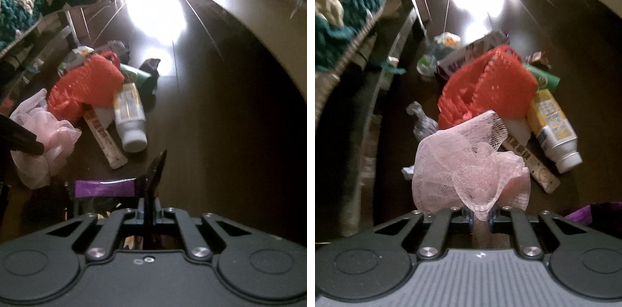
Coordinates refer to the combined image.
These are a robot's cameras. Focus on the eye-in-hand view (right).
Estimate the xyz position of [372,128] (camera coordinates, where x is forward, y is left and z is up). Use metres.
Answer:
(0.216, 0.133, 0.034)

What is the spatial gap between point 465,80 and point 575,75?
262 millimetres

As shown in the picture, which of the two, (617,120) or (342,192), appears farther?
(617,120)

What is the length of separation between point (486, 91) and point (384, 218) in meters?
0.257

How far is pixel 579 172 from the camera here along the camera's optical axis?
24.6cm

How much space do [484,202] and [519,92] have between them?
0.176m

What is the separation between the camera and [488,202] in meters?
0.114

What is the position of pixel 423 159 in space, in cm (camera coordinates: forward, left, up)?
(13.0, 3.4, -0.5)

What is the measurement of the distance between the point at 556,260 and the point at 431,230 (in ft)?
0.181

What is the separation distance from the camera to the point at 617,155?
24.1 cm

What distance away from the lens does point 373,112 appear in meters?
0.218

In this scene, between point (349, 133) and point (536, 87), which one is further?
point (536, 87)

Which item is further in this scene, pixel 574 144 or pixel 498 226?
pixel 574 144

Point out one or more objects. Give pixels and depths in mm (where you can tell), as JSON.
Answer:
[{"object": "orange mesh bag", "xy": [492, 87]}, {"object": "pink mesh net", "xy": [468, 170]}, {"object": "long cream tube", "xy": [532, 165], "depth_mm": 232}, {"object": "green can", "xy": [544, 78], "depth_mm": 255}]

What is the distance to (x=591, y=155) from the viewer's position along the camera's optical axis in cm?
25.1

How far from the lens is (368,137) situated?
207 millimetres

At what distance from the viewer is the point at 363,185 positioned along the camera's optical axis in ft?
0.607

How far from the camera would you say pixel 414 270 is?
4.8cm
